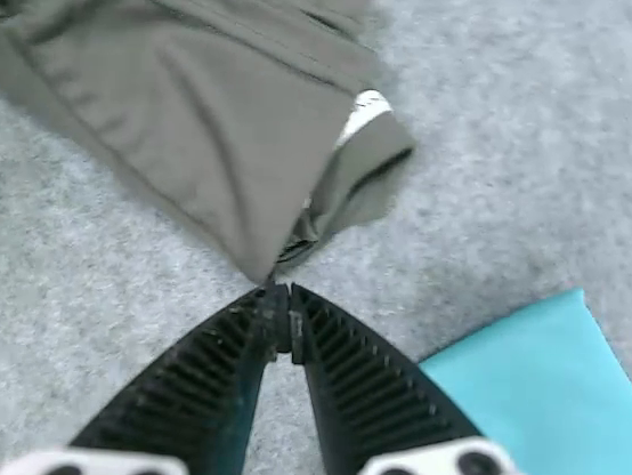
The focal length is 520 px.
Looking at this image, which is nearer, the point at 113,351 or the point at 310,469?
the point at 113,351

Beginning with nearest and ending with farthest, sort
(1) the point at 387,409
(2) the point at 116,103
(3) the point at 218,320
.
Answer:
(1) the point at 387,409 → (3) the point at 218,320 → (2) the point at 116,103

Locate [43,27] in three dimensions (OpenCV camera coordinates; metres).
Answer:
(-0.108, -0.083, 0.205)

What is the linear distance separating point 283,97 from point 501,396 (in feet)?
0.560

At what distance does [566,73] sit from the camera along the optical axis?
9.43 inches

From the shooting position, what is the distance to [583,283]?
0.903 ft

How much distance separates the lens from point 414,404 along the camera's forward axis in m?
0.092

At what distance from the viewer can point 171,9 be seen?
0.209 metres

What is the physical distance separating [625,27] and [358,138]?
0.135 m

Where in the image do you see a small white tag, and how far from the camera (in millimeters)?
(362, 107), 229 millimeters

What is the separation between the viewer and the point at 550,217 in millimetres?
260

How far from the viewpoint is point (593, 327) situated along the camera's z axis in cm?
24.1

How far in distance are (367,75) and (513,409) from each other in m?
0.169

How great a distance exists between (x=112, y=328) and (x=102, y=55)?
0.121m

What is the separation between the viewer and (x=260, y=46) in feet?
0.713

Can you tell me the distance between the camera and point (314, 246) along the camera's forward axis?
246mm

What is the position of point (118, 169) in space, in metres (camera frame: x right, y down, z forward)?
(-0.085, -0.029, 0.225)

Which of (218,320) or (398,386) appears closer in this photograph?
(398,386)
